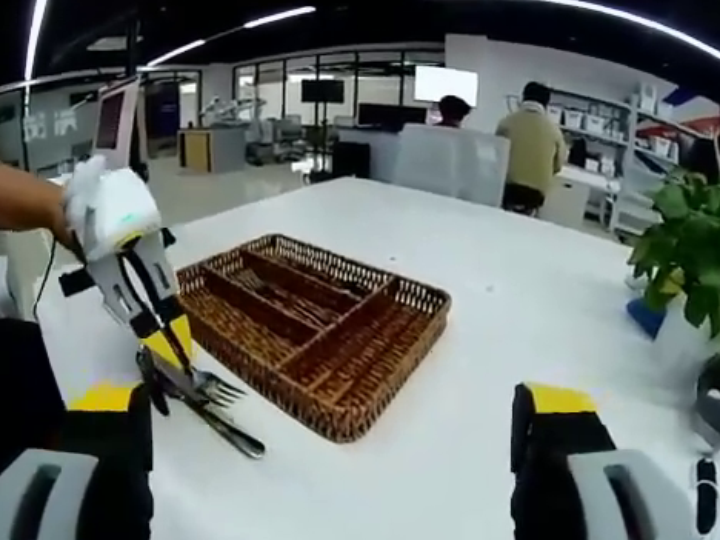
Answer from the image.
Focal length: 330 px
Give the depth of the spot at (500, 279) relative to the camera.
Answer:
58.9cm
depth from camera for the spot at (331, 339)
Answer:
36.6cm
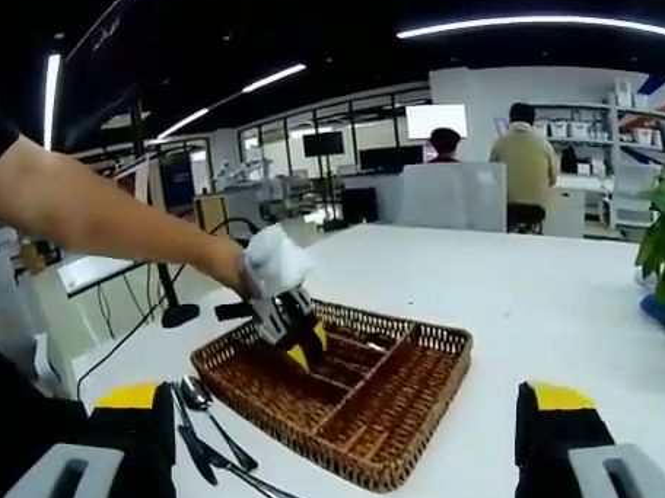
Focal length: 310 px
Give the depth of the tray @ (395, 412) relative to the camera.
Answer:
32.9cm
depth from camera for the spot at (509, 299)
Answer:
54.8cm
